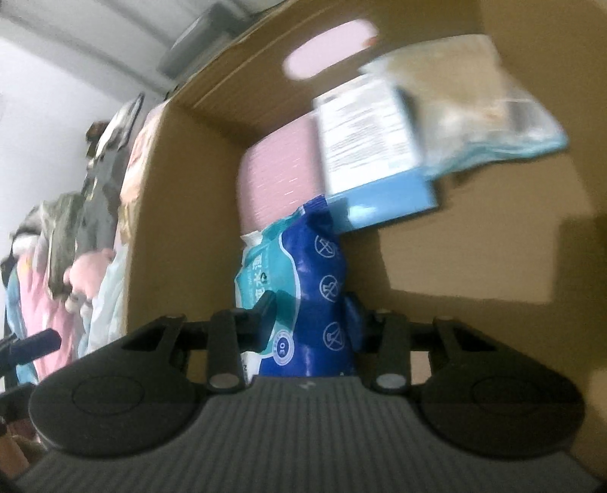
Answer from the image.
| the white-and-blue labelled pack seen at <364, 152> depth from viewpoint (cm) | 17 |
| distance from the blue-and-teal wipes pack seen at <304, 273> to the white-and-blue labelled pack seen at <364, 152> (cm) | 9 |
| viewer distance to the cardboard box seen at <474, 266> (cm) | 14 |
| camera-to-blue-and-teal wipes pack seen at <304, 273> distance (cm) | 12 |
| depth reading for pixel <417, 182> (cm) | 15 |
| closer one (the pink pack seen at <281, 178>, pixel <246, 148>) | pink pack seen at <281, 178> |
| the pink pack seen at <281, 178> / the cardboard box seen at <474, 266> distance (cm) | 15 |
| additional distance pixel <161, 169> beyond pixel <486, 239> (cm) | 4 |
